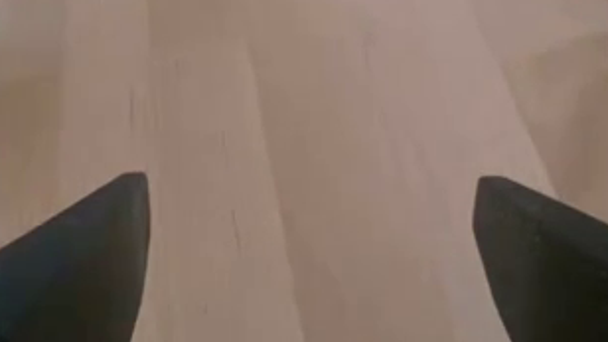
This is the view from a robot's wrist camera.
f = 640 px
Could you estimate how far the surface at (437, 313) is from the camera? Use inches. 8.3 in
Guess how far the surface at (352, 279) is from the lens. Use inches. 8.8 in
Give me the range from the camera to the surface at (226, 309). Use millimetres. 230 mm
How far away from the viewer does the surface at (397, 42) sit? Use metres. 0.267 m
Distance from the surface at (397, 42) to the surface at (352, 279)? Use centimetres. 10.3 cm
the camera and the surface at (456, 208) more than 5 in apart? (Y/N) Y
